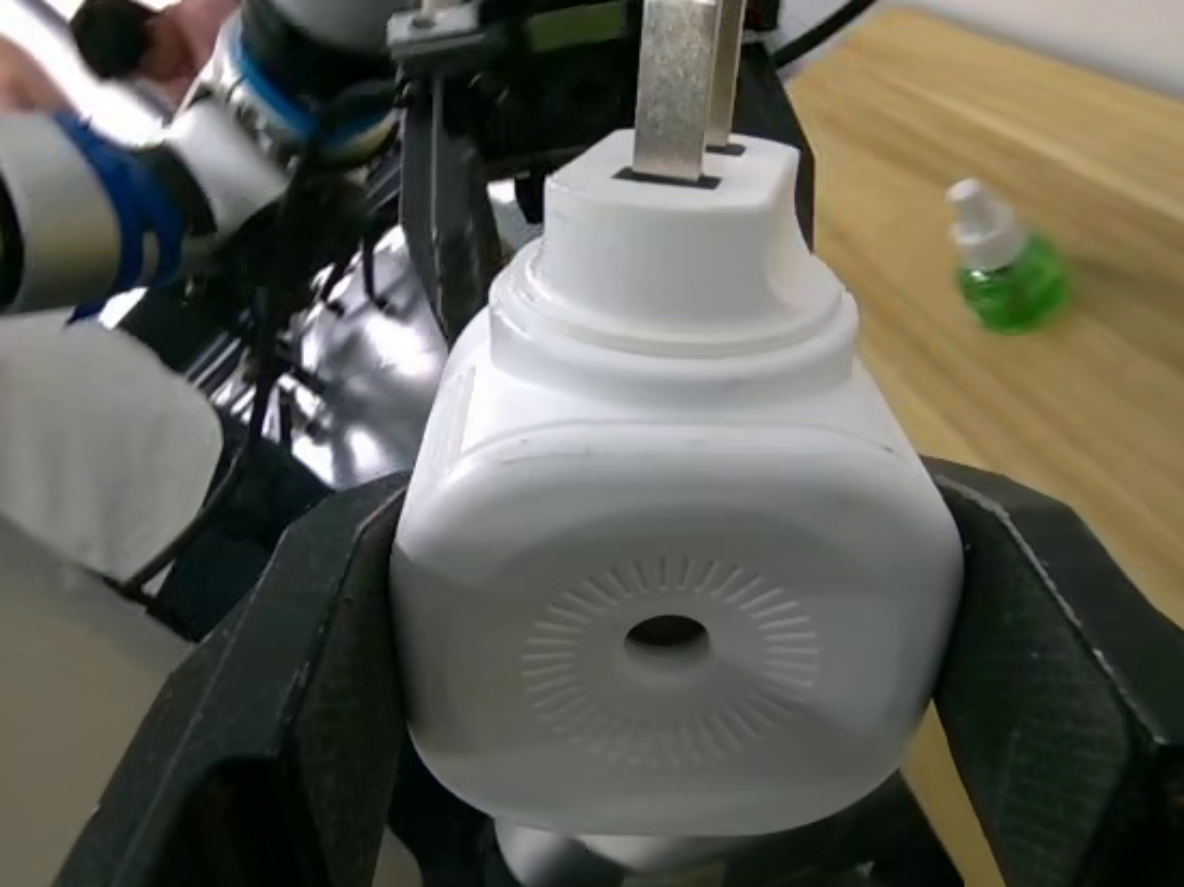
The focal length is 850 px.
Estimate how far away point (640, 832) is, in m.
0.096
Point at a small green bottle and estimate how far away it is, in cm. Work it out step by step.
Location: (1012, 276)
Edges: (962, 291), (1024, 229)
Apparent span = sqrt((1024 - 962)^2 + (291 - 229)^2) = 88 px
Real span ≈ 3.9 cm
Depth = focal length * real span / apparent span = 850 * 3.9 / 88 = 37.7 cm
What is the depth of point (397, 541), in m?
0.079
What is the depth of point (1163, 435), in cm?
33.1
